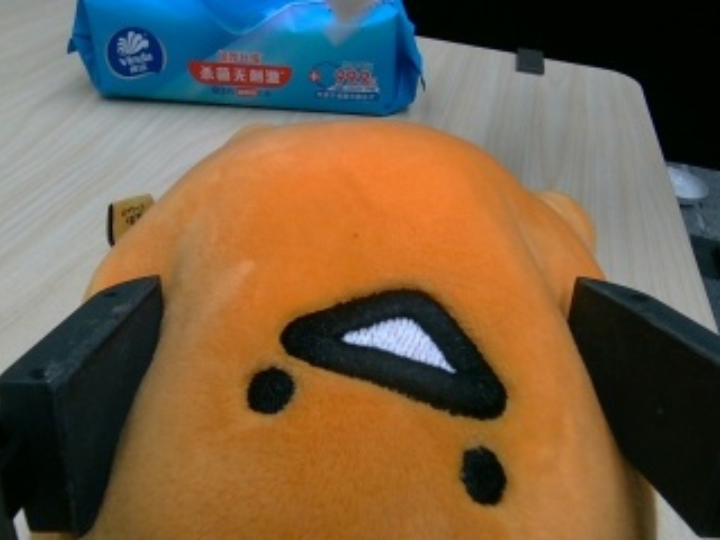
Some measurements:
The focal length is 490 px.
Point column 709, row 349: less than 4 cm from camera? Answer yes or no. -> no
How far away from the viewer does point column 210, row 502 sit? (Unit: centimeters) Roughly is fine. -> 6 cm
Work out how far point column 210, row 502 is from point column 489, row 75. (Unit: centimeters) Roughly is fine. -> 38 cm
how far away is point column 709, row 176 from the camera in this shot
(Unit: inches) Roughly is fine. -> 62 in
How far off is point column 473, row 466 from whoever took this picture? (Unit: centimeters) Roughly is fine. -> 7 cm
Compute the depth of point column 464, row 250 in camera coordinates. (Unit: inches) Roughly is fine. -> 3 in
